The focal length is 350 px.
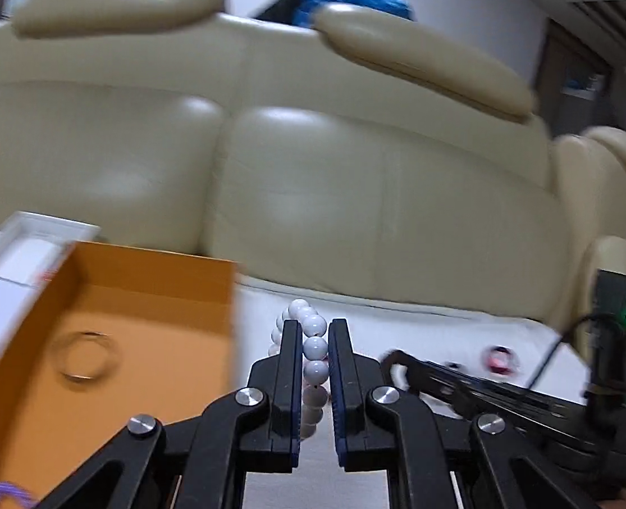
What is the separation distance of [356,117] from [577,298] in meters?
0.608

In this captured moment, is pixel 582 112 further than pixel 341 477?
Yes

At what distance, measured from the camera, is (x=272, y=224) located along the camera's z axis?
1.533 feet

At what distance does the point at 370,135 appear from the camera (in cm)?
50.7

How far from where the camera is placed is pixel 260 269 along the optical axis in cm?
46.6

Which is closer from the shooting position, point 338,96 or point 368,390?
point 368,390

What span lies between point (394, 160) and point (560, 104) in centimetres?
446.9

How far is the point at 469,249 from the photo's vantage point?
0.500 m

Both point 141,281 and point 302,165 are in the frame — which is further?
point 302,165

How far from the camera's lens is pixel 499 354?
1.410 feet

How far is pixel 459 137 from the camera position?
610 mm

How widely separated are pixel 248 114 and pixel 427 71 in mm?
344

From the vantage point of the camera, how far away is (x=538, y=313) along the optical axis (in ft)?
1.889

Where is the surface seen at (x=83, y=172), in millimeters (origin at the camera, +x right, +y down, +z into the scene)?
(-336, -117, 415)

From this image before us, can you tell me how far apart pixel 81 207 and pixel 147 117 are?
0.577 ft

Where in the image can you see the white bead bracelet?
(314, 350)

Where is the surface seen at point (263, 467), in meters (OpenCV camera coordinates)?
(-0.012, 0.051, 0.071)

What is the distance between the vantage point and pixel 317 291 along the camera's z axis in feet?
1.537
